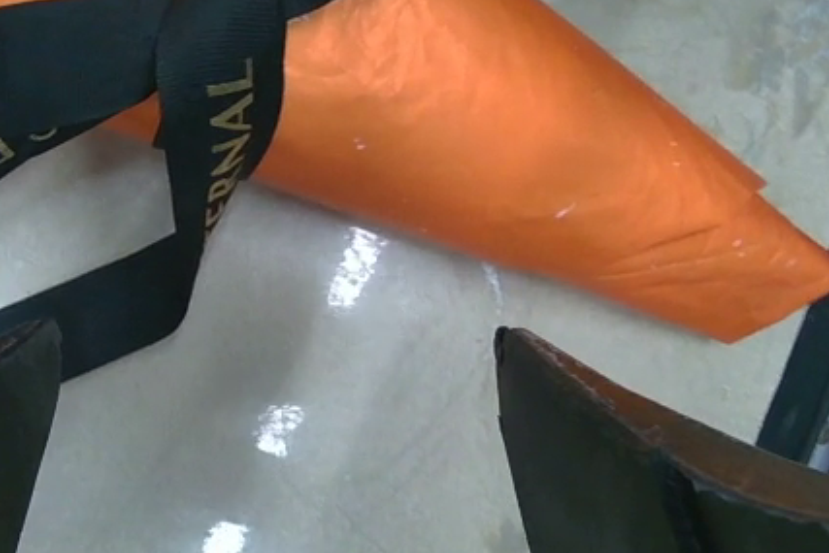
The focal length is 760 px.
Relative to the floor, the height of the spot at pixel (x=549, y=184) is 47 mm.
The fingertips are 68 mm off the floor.
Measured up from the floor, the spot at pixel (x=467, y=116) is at 52 mm.
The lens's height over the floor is 215 mm.
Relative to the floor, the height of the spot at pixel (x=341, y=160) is 45 mm.
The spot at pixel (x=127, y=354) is 0 mm above the floor.
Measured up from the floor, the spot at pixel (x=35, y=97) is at 57 mm.
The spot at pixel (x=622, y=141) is 48 mm above the floor.
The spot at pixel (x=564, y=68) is 50 mm above the floor.
